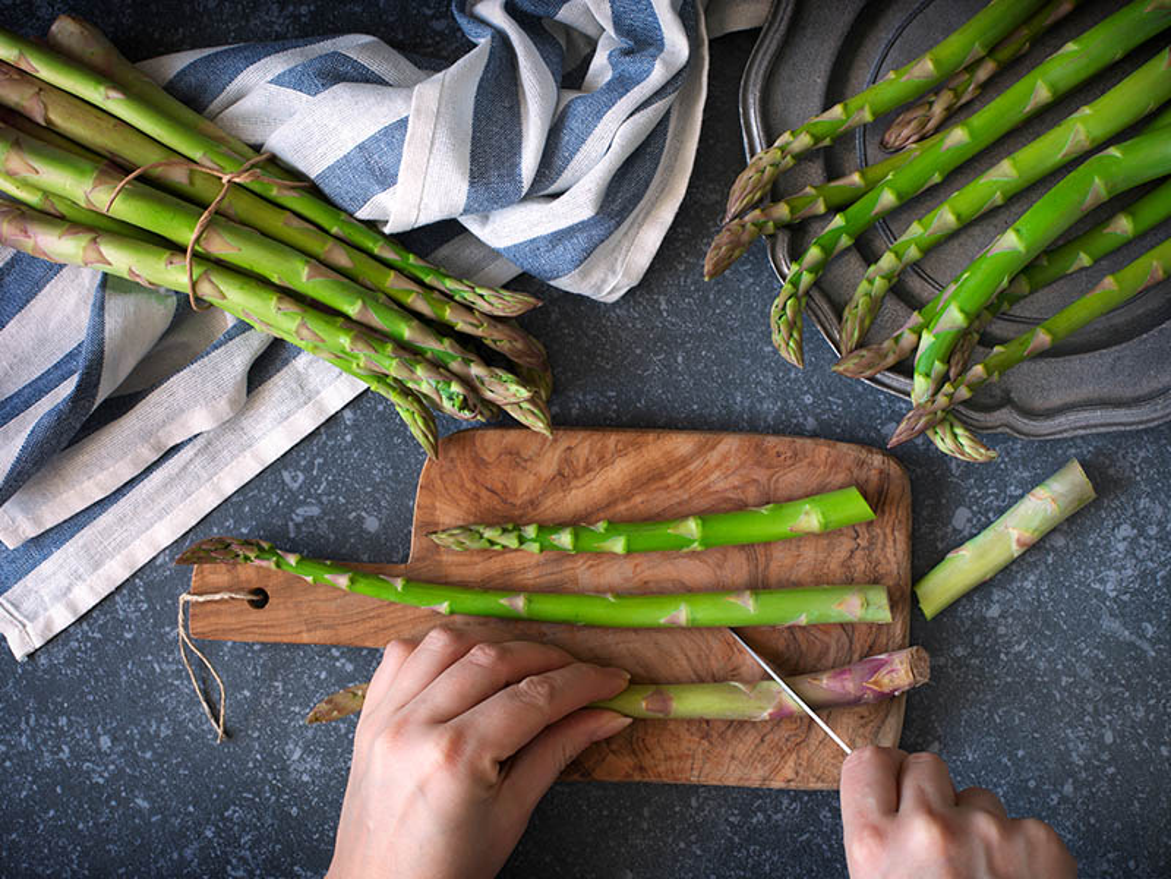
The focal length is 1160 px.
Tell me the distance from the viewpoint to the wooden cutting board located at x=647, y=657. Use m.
Somewhere near 0.441 metres.
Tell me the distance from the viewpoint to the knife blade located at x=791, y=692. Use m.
Somewhere near 0.425 metres.
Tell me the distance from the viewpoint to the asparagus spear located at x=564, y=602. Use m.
Somewhere near 0.433 metres.
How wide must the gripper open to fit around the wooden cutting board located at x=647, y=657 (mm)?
Roughly 132 millimetres.
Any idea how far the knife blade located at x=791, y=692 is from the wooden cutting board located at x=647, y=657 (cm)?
roughly 5.5 centimetres
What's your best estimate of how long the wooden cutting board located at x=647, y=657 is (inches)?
Looks like 10.6 inches.
